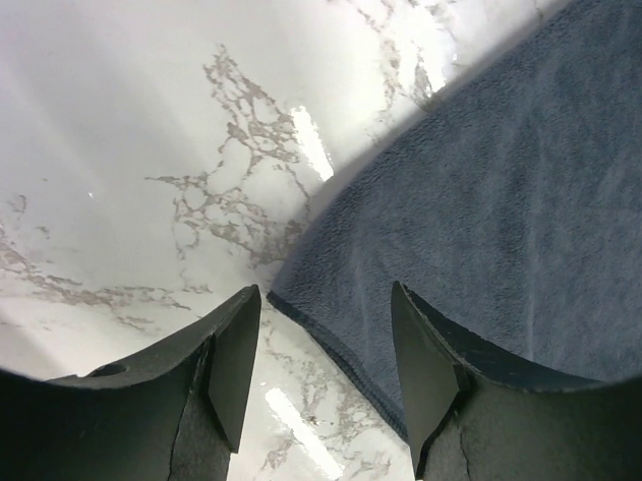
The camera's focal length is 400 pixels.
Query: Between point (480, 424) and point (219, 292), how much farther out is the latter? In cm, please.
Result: 11.9 centimeters.
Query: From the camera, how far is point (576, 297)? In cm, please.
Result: 27.1 centimeters.
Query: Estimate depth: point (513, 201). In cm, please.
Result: 21.8 centimeters.
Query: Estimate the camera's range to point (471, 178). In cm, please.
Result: 20.3 centimeters.
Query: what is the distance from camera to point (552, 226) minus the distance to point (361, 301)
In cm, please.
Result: 3.9 centimeters.
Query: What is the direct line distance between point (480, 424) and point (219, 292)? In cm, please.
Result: 13.8 centimeters.
